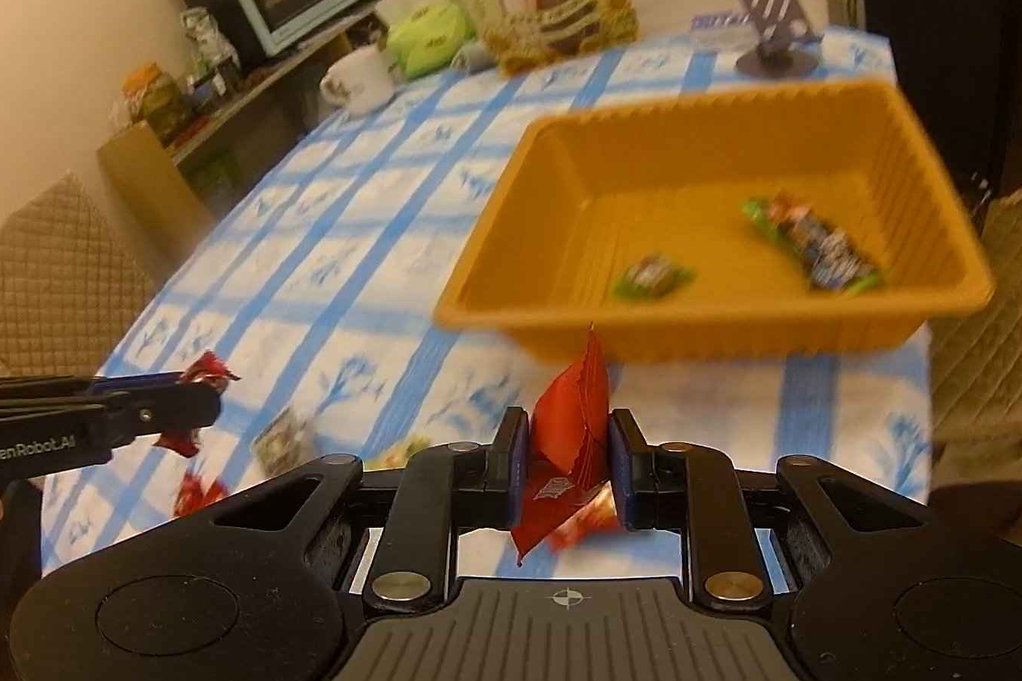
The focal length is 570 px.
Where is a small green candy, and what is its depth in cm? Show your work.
Pixel: (652, 278)
Edges: (619, 297), (677, 264)
Size in the image = √((677 − 619)² + (297 − 264)²) = 67 px
Physical size ≈ 4.2 cm
Distance from the camera = focal length × physical size / size in the image = 570 × 4.2 / 67 = 35.7 cm
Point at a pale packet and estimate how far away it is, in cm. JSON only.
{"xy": [281, 441], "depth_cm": 32.7}
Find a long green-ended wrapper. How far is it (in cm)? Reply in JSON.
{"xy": [816, 244], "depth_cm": 31.1}
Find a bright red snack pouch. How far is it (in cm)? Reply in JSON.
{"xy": [573, 430], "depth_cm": 12.7}
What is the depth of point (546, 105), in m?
0.609
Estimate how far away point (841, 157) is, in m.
0.372
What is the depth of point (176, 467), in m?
0.366
